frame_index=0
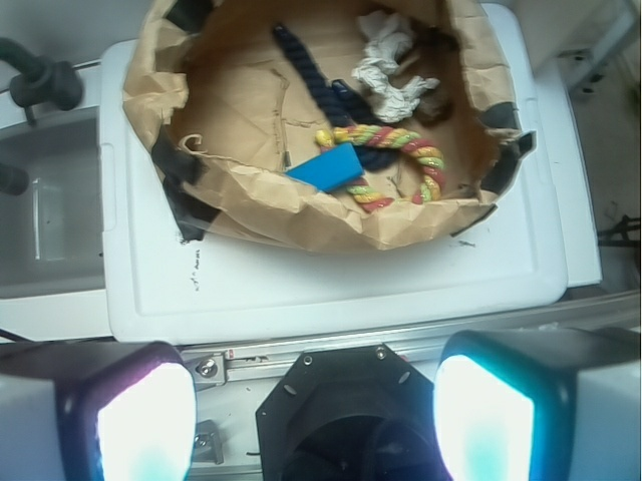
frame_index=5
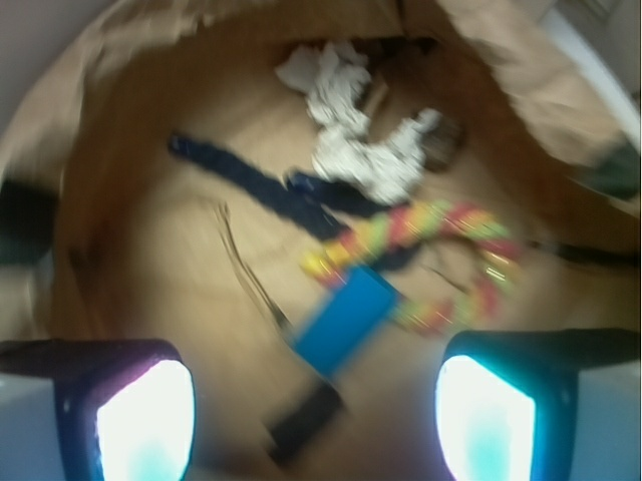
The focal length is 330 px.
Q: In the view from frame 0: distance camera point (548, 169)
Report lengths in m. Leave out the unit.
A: 0.296
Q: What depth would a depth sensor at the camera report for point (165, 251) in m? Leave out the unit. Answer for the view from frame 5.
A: 0.205
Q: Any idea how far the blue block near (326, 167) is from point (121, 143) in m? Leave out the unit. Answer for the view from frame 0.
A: 0.193
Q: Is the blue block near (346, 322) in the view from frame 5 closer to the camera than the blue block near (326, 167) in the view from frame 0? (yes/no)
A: yes
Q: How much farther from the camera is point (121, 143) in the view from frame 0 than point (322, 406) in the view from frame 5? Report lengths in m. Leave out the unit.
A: 0.108
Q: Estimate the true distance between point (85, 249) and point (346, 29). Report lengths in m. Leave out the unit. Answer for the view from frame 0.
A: 0.324
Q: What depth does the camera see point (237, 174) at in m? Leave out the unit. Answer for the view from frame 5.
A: 0.204
